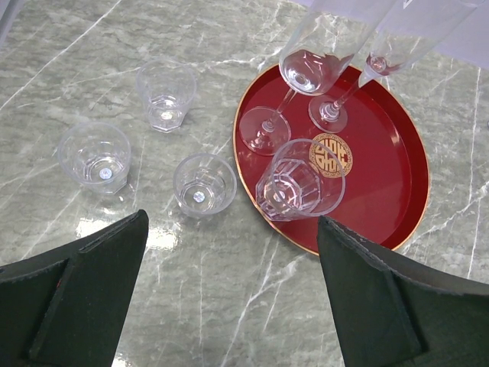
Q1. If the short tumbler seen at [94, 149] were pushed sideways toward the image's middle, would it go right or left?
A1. right

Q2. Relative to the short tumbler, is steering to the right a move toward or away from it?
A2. away from

